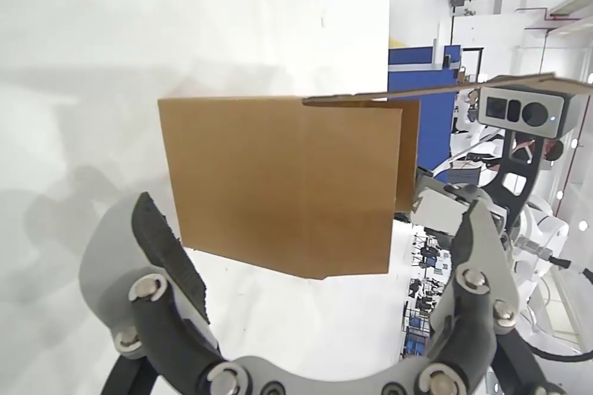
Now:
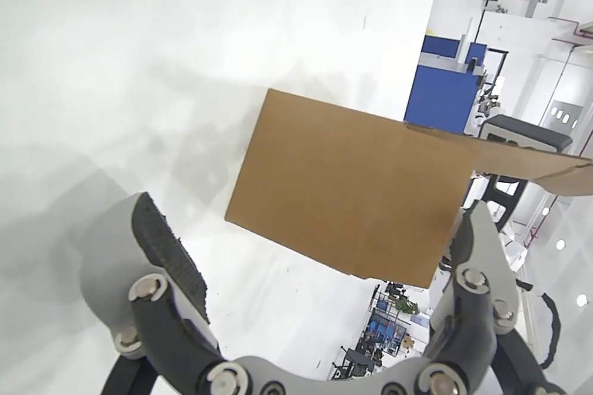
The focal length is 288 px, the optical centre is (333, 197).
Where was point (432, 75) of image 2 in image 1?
[407, 77]
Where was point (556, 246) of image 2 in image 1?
[579, 227]
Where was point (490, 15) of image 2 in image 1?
[459, 19]
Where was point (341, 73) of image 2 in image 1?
[307, 62]
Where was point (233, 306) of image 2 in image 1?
[238, 280]
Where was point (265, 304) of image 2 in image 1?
[273, 286]
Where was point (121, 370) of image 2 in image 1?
on the gripper
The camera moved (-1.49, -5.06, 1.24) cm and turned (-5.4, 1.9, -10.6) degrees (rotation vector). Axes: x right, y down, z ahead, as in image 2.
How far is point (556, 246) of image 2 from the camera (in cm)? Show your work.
In image 1: (579, 227)
Lens distortion: too large to triangulate
Estimated depth ~ 599.9 cm
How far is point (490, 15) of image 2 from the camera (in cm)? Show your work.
In image 1: (459, 19)
Lens distortion: too large to triangulate
Estimated depth ~ 574.9 cm
